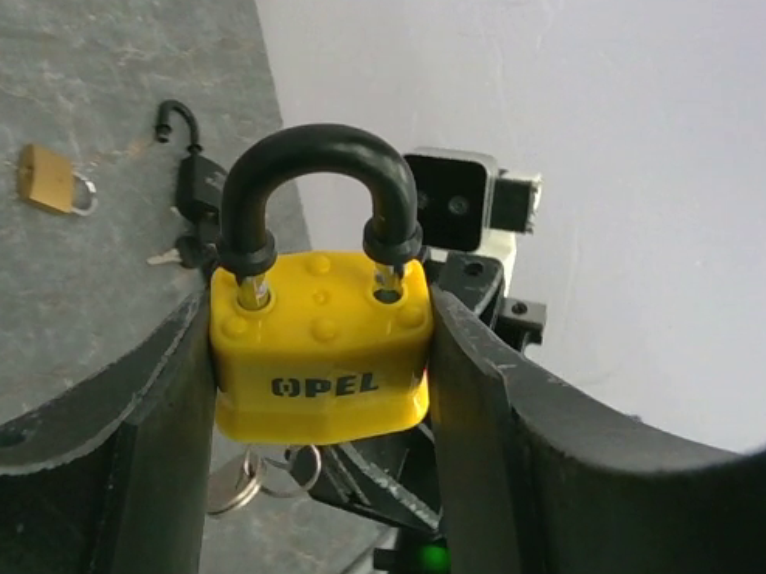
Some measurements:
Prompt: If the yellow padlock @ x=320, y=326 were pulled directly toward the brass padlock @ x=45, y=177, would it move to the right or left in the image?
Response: left

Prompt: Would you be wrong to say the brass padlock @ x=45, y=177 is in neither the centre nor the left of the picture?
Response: yes

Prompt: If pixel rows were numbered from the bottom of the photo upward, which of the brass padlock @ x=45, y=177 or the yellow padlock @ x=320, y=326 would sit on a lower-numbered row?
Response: the yellow padlock

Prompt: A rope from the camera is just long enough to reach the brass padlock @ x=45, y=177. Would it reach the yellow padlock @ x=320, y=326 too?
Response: yes

